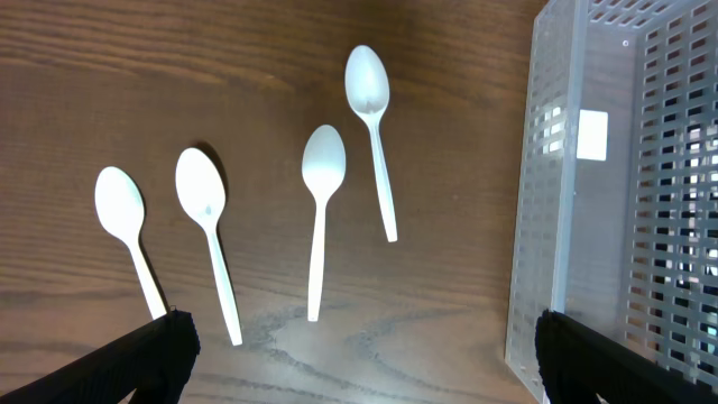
Q: camera to the surface at x=91, y=63 distance pls
A: 30.9 cm from the camera.
Q: Would you say the surface at x=590, y=264 is behind the surface at x=546, y=129, depth-wise, from the camera's view? Answer yes or no.
A: Yes
Q: How far from the camera would you say the surface at x=449, y=52 is?
A: Approximately 32.9 cm.
Q: how far apart the surface at x=546, y=129 and the surface at x=590, y=264
A: I get 13.7 cm.
Q: For the surface at x=643, y=119 and the surface at x=679, y=230, how much farther from the camera is the first?
A: By about 4.3 cm.
Q: Let me know the depth of the surface at x=337, y=267.
A: 31.7 cm.
Q: distance from the surface at x=679, y=230 to the surface at x=449, y=52?
A: Around 23.7 cm.
